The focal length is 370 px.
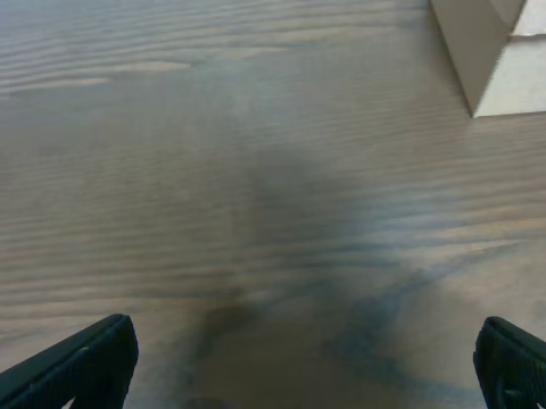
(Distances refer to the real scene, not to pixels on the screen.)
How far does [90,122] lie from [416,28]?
246 mm

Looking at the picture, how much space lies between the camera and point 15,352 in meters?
0.192

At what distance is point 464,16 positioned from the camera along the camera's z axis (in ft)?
0.722

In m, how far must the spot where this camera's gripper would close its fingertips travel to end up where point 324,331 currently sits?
0.085

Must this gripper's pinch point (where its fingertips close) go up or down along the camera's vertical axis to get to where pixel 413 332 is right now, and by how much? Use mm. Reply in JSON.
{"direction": "down", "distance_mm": 26}

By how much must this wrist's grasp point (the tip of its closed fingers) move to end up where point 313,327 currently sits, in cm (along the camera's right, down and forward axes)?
(1.3, 2.5, 8.0)

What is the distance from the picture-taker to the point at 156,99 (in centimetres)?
26.8

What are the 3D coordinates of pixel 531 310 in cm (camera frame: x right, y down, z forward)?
(12.2, 5.0, 16.3)

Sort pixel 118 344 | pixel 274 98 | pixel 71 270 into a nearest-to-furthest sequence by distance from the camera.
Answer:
pixel 118 344, pixel 71 270, pixel 274 98

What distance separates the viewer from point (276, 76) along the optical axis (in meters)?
0.263

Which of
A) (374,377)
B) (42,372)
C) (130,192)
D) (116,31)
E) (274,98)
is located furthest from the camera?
(116,31)

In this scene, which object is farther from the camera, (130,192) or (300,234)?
(130,192)

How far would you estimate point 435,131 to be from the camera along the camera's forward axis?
0.221m

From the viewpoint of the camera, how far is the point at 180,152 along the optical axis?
0.241 meters

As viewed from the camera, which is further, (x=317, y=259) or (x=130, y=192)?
(x=130, y=192)

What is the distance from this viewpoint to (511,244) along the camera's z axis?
179mm

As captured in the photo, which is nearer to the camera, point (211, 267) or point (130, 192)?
point (211, 267)

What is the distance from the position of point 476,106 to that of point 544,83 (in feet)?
0.119

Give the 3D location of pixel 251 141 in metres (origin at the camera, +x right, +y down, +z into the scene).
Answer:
(-0.013, -0.040, 0.237)

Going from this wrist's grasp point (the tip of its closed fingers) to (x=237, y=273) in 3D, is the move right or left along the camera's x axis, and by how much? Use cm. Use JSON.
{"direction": "left", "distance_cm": 2.5}

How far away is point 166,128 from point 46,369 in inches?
8.03

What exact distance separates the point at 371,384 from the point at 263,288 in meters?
0.068

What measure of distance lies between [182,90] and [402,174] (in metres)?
0.165

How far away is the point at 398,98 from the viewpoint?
0.781 feet

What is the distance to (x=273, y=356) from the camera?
0.565ft

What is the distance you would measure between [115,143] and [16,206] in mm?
69

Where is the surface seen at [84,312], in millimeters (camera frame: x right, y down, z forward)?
(-96, 56, 197)
